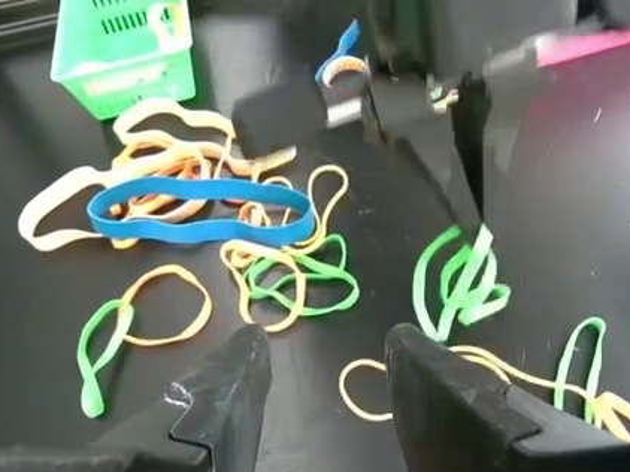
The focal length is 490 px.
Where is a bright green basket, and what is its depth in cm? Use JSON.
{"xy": [127, 45], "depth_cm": 47.3}
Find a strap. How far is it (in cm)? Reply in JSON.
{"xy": [139, 229], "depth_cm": 33.3}
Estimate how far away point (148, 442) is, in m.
0.058
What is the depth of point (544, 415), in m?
0.065
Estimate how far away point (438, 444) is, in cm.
7.7
